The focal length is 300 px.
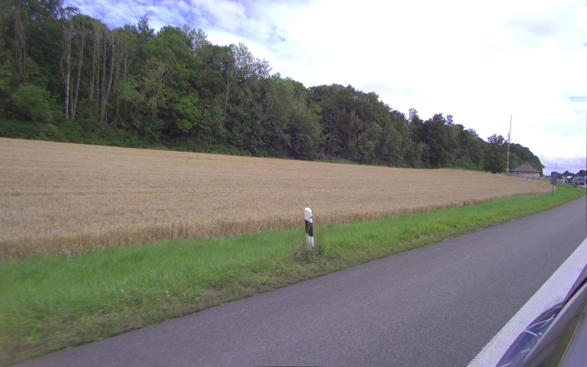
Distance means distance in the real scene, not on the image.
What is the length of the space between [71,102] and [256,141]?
35322 millimetres

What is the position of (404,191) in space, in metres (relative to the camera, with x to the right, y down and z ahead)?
(11.00, 1.07, 29.08)

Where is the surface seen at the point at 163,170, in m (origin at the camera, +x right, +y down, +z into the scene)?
(-10.34, -0.75, 24.91)

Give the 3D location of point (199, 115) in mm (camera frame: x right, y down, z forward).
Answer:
(-18120, -12499, 61074)

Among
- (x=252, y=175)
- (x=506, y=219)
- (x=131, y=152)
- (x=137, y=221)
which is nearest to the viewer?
(x=137, y=221)

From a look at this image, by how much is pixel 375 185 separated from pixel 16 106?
5247 centimetres

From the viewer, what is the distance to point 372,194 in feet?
81.1

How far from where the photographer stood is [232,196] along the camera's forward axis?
1641cm

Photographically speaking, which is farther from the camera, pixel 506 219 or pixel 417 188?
pixel 417 188

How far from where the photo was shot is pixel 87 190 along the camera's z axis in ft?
44.6

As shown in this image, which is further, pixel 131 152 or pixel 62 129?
pixel 62 129

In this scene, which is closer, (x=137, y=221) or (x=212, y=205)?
(x=137, y=221)

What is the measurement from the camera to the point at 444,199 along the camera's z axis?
82.5ft

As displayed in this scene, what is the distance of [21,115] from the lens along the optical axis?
50258 mm

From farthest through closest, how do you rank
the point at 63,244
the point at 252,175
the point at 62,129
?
the point at 62,129, the point at 252,175, the point at 63,244

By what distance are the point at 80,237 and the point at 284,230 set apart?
254 inches

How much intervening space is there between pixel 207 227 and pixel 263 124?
65.0 m

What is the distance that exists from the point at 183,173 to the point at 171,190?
8.03m

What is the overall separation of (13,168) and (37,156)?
28.7ft

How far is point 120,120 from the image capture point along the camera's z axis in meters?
55.9

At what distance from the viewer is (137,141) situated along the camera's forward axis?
54.5 meters

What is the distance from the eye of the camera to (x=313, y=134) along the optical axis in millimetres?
79652

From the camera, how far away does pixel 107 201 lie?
39.3ft
